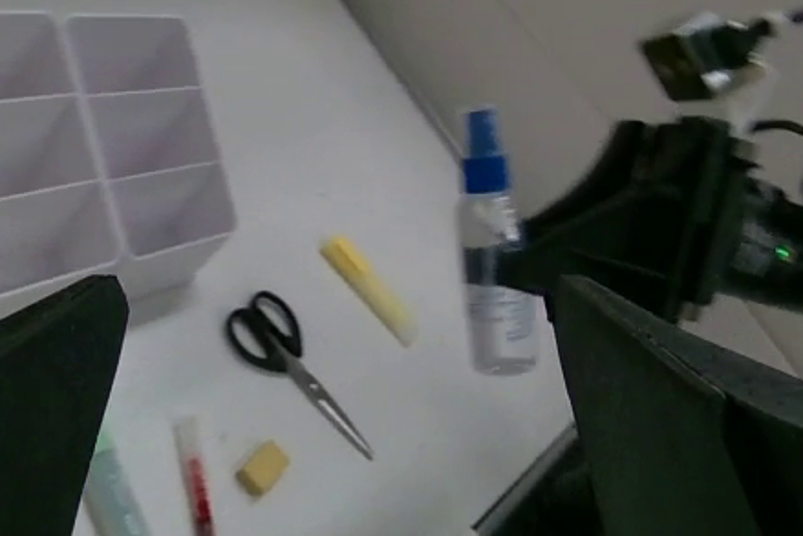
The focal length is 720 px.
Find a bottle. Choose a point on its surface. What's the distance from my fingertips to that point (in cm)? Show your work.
Where the fingertips would meet: at (337, 290), depth: about 14.9 cm
Bottle: at (500, 311), depth: about 33.4 cm
Ahead = object depth - fingertip depth = 33.4 - 14.9 = 18.5 cm
Right of the fingertips: about 6.9 cm
Down from the fingertips: about 3.0 cm
Distance = sqrt(ahead^2 + right^2 + down^2) = sqrt(18.5^2 + 6.9^2 + 3.0^2) = 20.0 cm
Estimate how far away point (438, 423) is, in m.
0.621
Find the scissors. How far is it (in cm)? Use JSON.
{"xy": [273, 346], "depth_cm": 55.6}
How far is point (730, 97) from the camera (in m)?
0.350
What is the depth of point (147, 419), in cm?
47.0
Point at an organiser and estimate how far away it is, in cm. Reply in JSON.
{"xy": [41, 154], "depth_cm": 46.7}
